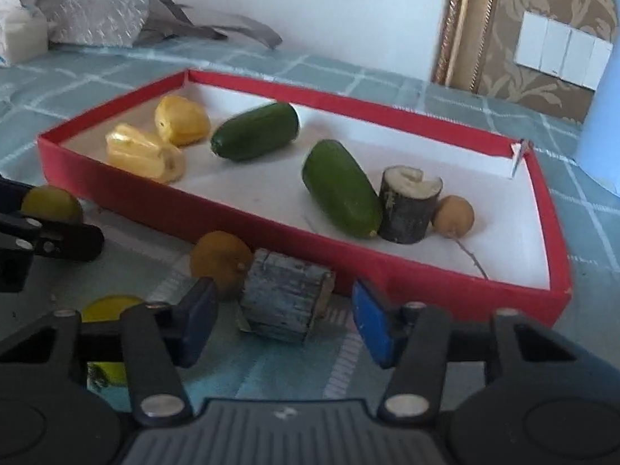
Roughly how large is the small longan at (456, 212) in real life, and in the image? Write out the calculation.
Physical span ≈ 2.5 cm
Opposite edges: (448, 238), (461, 197)
Apparent span = √((461 - 448)² + (238 - 197)²) = 43 px
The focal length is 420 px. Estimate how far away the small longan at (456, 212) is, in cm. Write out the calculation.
Distance from the camera = focal length · physical span / apparent span = 420 · 2.5 / 43 = 24.4 cm
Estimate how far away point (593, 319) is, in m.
0.185
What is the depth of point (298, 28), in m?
0.783
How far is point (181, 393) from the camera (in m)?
0.060
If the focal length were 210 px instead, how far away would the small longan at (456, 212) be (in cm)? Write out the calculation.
Distance from the camera = focal length · physical span / apparent span = 210 · 2.5 / 43 = 12.2 cm
